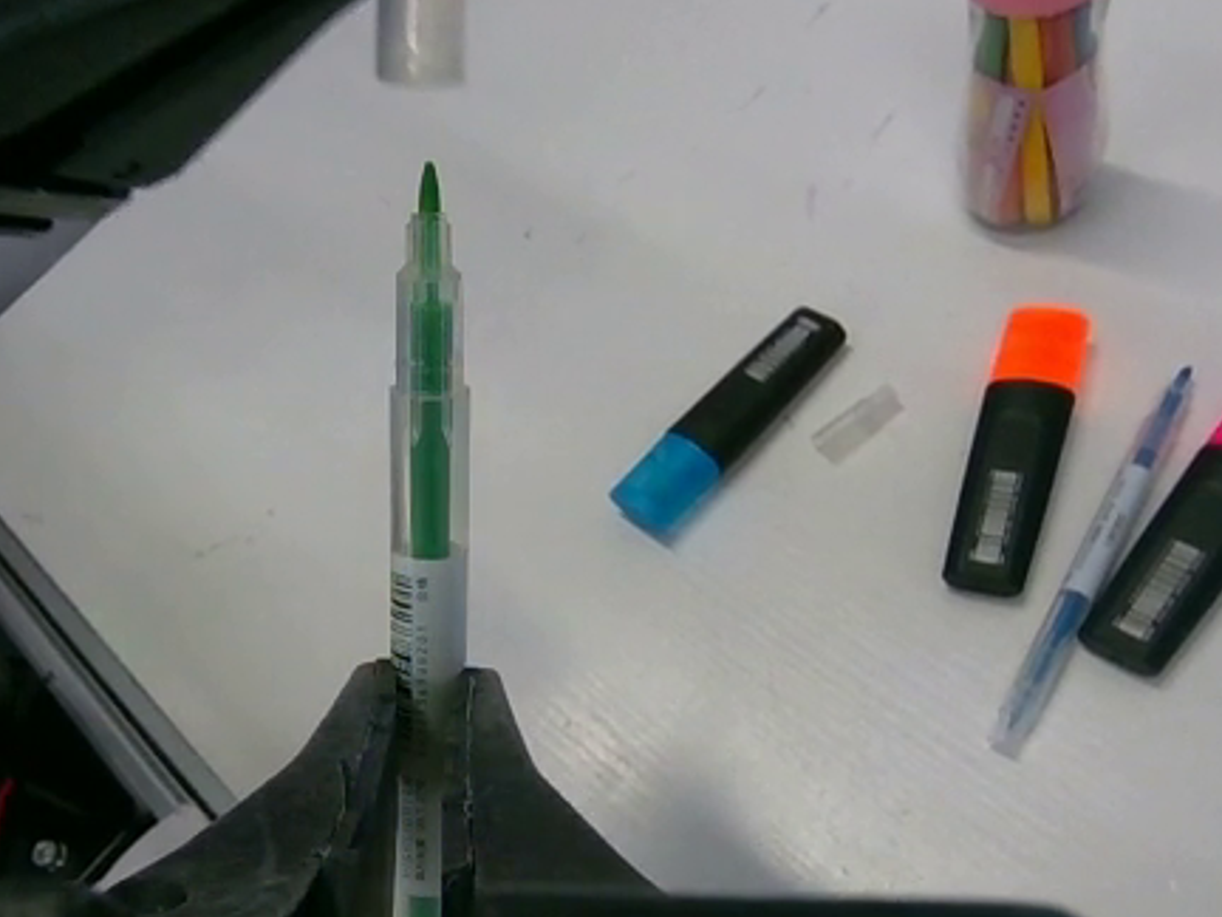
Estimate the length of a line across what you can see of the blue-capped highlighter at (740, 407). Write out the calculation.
True size ≈ 10.6 cm
Opposite edges: (633, 523), (826, 317)
Apparent size = √((826 − 633)² + (523 − 317)²) = 282 px
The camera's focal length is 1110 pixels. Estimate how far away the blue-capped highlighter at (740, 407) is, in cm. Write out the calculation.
Depth = focal length × true size ÷ apparent size = 1110 × 10.6 ÷ 282 = 41.7 cm
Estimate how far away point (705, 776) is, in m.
0.350
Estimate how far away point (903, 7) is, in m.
0.491
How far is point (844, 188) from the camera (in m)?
0.451
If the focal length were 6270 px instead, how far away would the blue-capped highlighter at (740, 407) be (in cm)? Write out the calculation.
Depth = focal length × true size ÷ apparent size = 6270 × 10.6 ÷ 282 = 235.7 cm
